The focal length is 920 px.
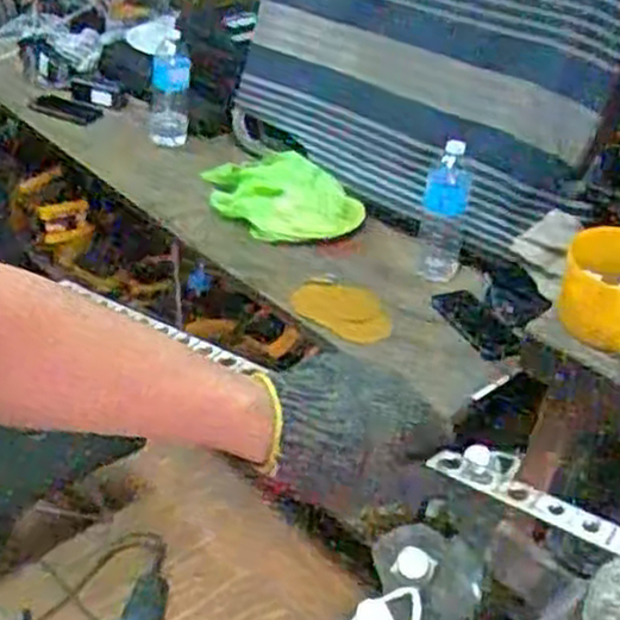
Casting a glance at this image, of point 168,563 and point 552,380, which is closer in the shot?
point 552,380

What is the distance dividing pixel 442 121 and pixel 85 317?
1169 millimetres

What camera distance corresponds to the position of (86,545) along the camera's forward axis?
1.675 meters

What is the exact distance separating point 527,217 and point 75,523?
0.971m

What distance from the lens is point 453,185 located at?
5.244 feet

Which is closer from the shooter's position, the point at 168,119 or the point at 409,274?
the point at 409,274

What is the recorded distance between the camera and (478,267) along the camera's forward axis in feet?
5.237

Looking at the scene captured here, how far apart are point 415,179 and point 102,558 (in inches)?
34.38

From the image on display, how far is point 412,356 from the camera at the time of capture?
156.4cm

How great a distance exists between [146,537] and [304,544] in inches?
11.26

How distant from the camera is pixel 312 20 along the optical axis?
1.701m

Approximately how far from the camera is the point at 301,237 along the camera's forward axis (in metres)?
1.689

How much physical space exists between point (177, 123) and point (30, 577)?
887mm

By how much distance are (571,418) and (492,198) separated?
628mm

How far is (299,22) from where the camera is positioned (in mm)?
1729

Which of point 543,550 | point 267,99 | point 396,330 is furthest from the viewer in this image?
point 267,99

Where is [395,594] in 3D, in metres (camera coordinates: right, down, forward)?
(0.107, 0.355, 1.220)

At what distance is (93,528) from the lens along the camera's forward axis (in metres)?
1.704

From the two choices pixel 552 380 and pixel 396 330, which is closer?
pixel 552 380

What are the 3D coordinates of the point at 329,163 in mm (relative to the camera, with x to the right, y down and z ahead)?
(37, -288, 1786)

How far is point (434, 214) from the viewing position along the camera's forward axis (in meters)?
1.661

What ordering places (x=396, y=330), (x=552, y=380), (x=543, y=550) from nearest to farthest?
(x=552, y=380) < (x=543, y=550) < (x=396, y=330)

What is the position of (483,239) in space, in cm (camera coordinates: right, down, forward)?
(30.1, -12.4, 160.7)
